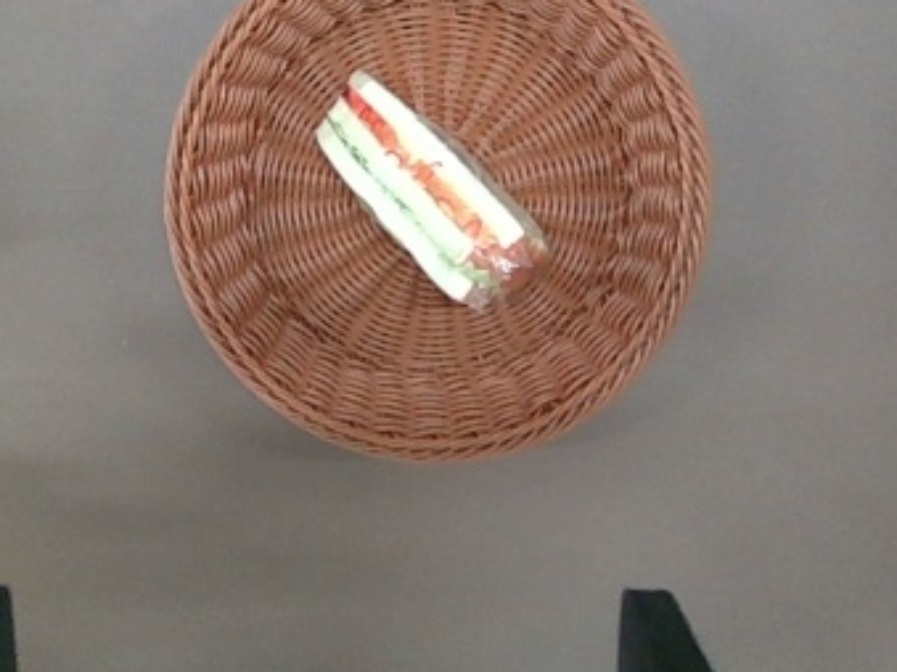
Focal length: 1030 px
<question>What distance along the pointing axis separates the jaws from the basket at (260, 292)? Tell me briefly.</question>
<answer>Close to 436 millimeters.</answer>
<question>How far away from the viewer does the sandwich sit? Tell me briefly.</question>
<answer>Maybe 508 millimeters.</answer>
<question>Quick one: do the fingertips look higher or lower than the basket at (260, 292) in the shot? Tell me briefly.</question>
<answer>In the shot, the fingertips appear lower than the basket at (260, 292).</answer>
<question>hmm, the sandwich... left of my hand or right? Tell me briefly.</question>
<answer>The answer is right.</answer>
